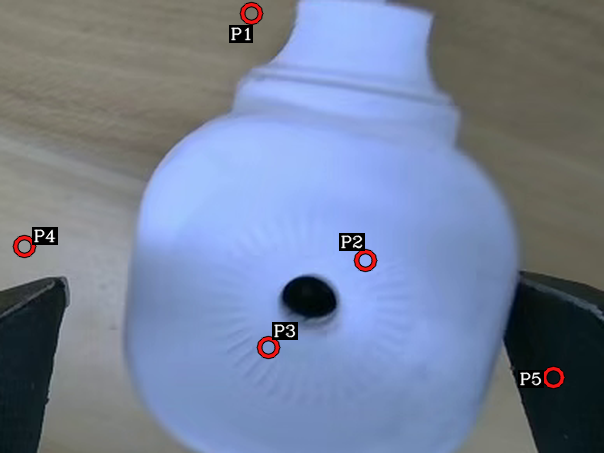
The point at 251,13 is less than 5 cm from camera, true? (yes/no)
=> no
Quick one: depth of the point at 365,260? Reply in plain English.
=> The distance between the lens and the point at 365,260 is 8.3 cm.
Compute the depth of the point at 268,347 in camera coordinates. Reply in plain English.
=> The point at 268,347 has a depth from the camera of 8.6 cm.
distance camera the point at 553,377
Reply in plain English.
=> Relative to the camera, the point at 553,377 sits at a depth of 8.9 cm.
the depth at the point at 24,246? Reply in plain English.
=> The point at 24,246 is at a depth of 12.9 cm.
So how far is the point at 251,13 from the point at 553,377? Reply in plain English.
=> A straight line from the point at 251,13 to the point at 553,377 would be 7.8 cm long.
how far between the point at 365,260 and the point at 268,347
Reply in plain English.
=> Straight-line distance, the point at 365,260 to the point at 268,347: 1.8 cm.
